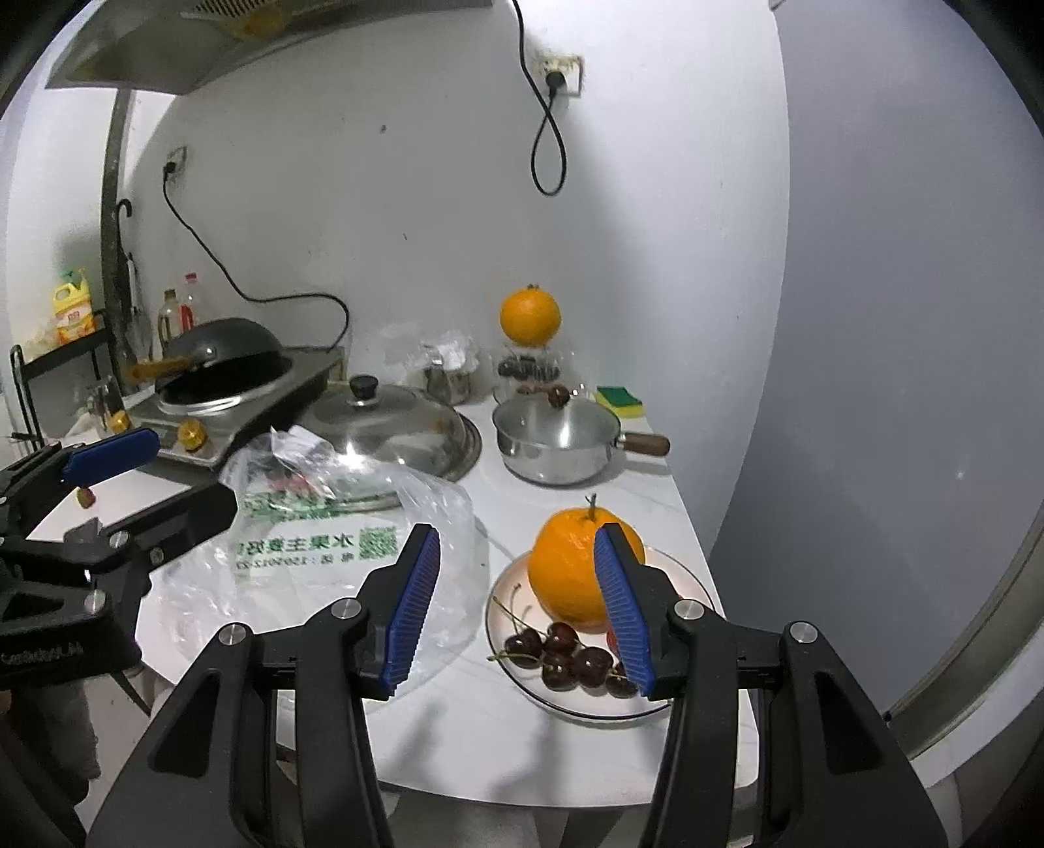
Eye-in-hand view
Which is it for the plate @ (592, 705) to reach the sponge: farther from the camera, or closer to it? farther
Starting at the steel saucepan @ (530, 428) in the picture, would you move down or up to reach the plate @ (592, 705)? down
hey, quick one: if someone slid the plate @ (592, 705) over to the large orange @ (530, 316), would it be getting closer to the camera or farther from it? farther
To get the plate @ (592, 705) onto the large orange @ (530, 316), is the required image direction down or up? up
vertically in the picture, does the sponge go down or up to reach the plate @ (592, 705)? down
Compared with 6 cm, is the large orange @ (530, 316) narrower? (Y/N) N
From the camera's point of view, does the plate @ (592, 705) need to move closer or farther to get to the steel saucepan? farther
